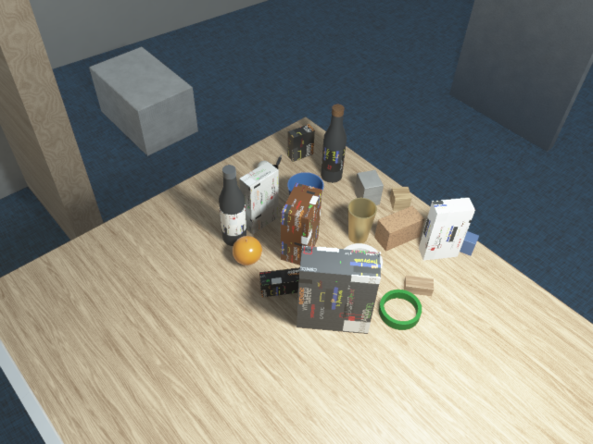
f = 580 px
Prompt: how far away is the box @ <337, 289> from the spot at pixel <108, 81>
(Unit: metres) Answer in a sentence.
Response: That's roughly 2.26 m.

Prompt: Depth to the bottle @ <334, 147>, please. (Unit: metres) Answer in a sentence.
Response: The bottle @ <334, 147> sits about 1.49 m away.

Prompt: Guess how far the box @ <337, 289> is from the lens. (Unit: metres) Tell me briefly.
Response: Maybe 1.15 m.

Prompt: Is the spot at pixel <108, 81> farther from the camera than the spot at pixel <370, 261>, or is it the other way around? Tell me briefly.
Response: Farther: the spot at pixel <108, 81>

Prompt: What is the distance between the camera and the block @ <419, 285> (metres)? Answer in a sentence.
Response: I'd say 1.32 m.

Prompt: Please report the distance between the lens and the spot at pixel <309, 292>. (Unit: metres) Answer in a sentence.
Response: Its depth is about 1.17 m.

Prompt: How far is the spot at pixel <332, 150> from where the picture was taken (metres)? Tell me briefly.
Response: Estimated at 1.49 m.

